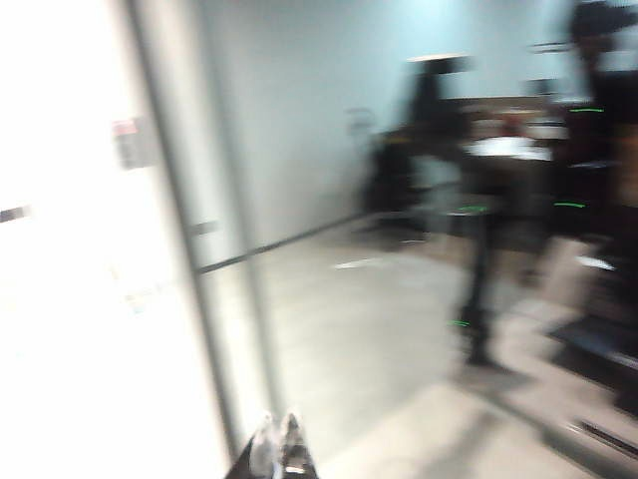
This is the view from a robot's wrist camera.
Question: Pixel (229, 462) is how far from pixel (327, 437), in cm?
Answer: 24.0

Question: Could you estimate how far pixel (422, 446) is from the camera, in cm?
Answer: 91.3

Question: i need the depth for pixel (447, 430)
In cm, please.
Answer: 94.8

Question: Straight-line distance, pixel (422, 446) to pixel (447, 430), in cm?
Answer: 7.1

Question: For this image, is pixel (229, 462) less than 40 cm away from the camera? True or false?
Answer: False.

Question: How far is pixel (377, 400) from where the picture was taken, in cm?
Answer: 107.5

